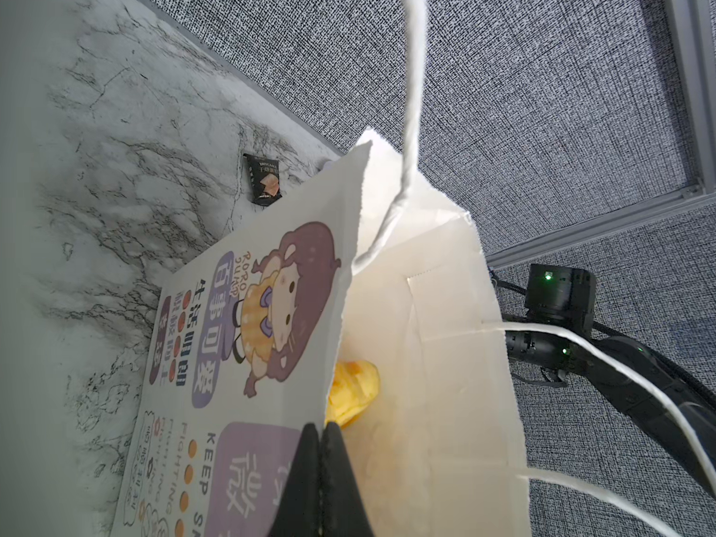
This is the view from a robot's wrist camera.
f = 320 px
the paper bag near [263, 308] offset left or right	2.0 centimeters to the left
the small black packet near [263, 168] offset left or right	6.3 centimeters to the left
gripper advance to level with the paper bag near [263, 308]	5.1 centimeters
